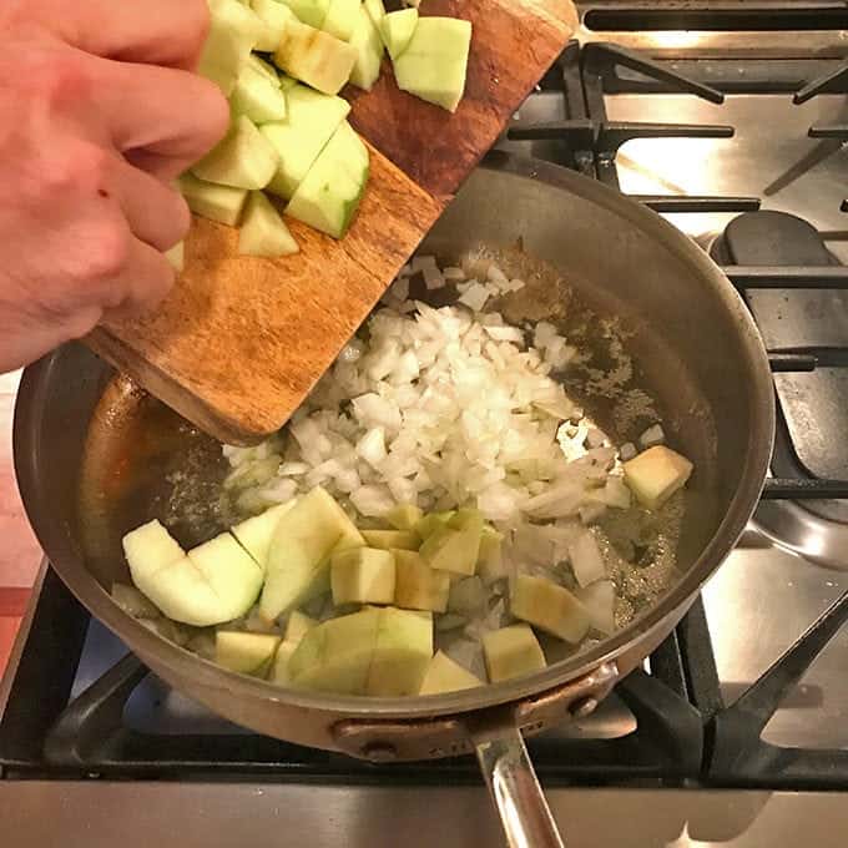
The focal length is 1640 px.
Report the depth value at the grate bar at (697,203). Answer in millimeters.
Answer: approx. 805 millimetres
Along the camera's optical axis, how much farther is point (788,55) than point (84,101), in millimeters?
Answer: approx. 341 millimetres
Can you tell how far point (839,176) is from the camera, in millimeters?
Answer: approx. 859 millimetres
So how far away from us is the pan rim at (511,687) in this picture, in millimeters?
Answer: approx. 580 millimetres
How far does point (726,231) lie from the point of view of this shot, in millimeters?
Answer: approx. 810 millimetres
Next, the distance between the grate bar at (697,203) and the pan rim at (511,687). Answer in millimeters.
Answer: approx. 319 millimetres
